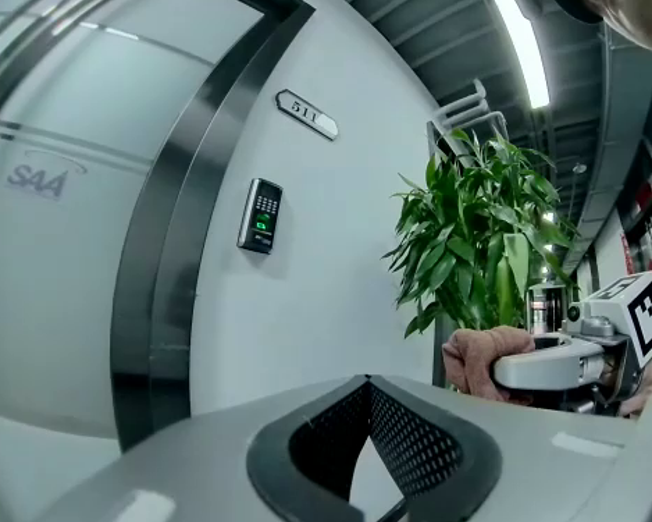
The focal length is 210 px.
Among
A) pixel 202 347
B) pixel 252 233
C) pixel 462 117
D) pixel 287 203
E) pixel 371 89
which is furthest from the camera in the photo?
pixel 462 117

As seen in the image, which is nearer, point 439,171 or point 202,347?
point 202,347

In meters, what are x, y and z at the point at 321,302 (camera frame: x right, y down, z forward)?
(-0.014, 0.125, 0.625)

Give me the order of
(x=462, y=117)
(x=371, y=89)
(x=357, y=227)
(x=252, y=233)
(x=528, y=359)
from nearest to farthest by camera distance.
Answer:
1. (x=528, y=359)
2. (x=252, y=233)
3. (x=357, y=227)
4. (x=371, y=89)
5. (x=462, y=117)

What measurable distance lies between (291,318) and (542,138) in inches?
143.25

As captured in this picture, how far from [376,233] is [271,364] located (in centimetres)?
60.1

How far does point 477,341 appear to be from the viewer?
0.14 metres

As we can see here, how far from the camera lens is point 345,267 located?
2.300 ft

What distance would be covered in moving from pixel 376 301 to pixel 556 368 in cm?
67.6

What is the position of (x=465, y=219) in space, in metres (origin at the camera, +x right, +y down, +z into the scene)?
(0.406, -0.132, 0.531)

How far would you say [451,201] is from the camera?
549mm

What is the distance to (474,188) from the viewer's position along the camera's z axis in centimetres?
54.5

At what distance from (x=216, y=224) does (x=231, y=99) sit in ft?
1.18

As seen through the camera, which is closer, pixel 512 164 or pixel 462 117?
pixel 512 164

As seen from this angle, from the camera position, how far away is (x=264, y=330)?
0.51 m

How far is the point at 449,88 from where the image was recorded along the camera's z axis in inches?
66.74

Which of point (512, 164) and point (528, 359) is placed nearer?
point (528, 359)

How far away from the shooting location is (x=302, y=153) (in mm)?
672

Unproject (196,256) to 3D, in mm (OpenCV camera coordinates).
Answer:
(-272, -11, 424)

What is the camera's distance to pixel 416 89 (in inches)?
59.97

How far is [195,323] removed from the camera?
1.400 feet

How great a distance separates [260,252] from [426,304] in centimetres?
78.2

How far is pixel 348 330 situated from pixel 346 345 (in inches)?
1.98
